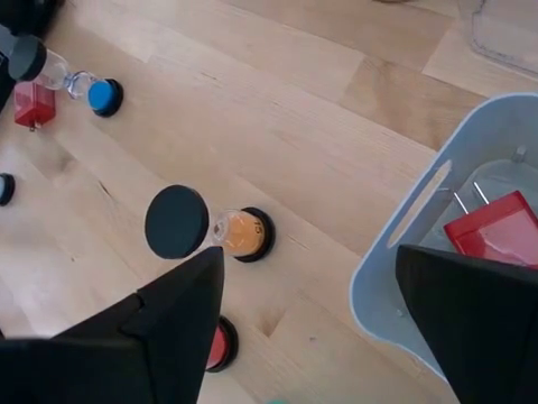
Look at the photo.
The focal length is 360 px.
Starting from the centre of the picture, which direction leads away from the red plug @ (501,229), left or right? left
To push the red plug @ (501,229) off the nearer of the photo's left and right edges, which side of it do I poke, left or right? left
